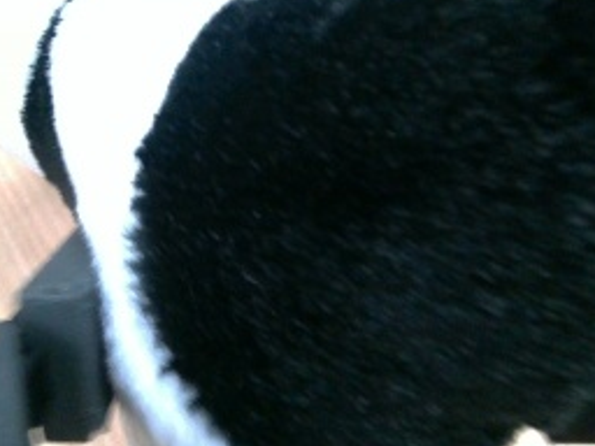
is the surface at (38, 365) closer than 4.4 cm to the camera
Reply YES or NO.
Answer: NO
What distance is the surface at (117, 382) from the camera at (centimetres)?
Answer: about 8 cm
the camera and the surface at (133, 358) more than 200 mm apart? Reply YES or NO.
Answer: NO
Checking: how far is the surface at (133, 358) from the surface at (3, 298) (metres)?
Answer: about 0.13 m
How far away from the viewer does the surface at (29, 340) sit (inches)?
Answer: about 3 in
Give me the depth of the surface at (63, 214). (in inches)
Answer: about 8 in
